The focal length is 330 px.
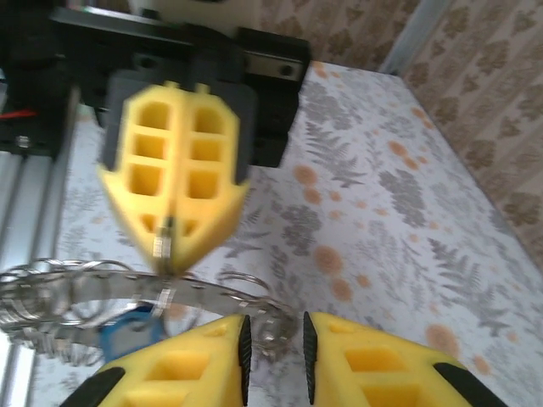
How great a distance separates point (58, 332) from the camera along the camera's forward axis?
0.381ft

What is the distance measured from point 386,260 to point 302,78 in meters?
0.368

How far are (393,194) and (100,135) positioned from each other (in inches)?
17.88

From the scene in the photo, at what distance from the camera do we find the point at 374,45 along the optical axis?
2.822 ft

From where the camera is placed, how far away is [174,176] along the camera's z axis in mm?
114

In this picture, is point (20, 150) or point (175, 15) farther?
point (20, 150)

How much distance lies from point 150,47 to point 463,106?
78.0 cm

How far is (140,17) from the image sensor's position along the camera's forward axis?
13.6 cm

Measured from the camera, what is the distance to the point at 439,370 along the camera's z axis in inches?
2.40

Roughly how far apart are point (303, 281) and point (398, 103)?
54.9 cm

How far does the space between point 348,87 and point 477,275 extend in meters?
0.459

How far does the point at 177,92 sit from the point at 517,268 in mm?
621

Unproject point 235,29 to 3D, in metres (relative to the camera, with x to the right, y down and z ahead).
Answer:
(-0.017, -0.079, 0.149)

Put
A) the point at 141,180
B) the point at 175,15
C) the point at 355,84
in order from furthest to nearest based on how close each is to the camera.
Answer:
the point at 355,84, the point at 175,15, the point at 141,180

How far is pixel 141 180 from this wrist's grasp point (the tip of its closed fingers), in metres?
0.069

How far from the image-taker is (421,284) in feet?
1.496

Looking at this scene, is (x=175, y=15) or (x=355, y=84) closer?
(x=175, y=15)

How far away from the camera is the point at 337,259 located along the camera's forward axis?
1.434ft

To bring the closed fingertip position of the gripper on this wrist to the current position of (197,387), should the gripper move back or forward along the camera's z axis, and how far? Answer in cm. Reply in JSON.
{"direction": "back", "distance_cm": 3.5}

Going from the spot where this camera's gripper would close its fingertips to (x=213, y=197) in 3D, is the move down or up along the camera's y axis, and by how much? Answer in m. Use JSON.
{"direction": "up", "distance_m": 0.038}

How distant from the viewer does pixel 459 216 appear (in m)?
0.575

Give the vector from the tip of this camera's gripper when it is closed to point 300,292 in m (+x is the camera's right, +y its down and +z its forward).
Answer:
(0.031, 0.071, 0.299)

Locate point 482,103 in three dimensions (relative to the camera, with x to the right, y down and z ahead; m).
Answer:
(0.440, -0.210, 0.691)

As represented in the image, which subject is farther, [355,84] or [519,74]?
[355,84]

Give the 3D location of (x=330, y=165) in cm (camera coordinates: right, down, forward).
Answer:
(9.4, -6.2, 55.0)

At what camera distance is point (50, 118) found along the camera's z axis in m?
0.421

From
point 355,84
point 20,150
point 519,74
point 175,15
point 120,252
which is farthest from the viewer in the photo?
point 355,84
